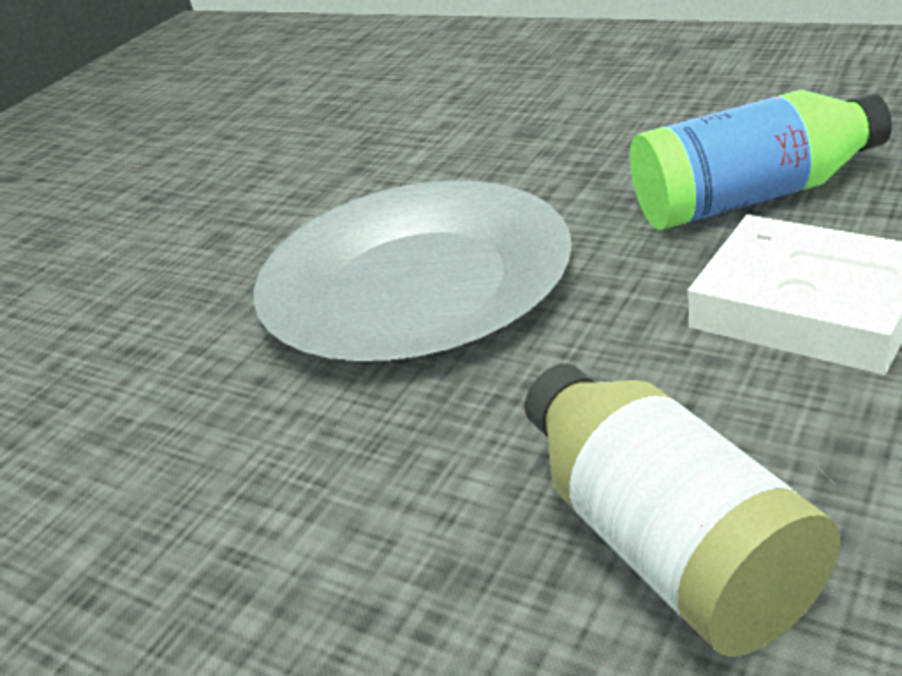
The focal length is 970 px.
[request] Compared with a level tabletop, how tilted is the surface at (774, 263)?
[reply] 0 degrees.
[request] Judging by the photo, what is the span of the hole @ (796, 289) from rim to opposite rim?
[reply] 0.7 inches.
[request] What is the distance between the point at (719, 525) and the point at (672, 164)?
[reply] 10.1 inches.
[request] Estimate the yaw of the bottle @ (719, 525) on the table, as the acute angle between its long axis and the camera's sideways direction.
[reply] 60 degrees.
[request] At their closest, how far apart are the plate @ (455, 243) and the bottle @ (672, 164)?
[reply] 2.0 inches.
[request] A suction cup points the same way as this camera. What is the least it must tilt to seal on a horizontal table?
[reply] 54 degrees.
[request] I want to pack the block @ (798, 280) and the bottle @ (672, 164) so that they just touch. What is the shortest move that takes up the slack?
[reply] 0.9 inches.
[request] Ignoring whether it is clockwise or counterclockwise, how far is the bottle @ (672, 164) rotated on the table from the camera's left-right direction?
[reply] 14 degrees.
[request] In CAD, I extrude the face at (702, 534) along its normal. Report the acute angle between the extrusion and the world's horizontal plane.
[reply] 55 degrees.
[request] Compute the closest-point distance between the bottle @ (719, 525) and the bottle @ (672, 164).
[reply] 5.8 inches.
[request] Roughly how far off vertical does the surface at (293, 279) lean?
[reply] 71 degrees.
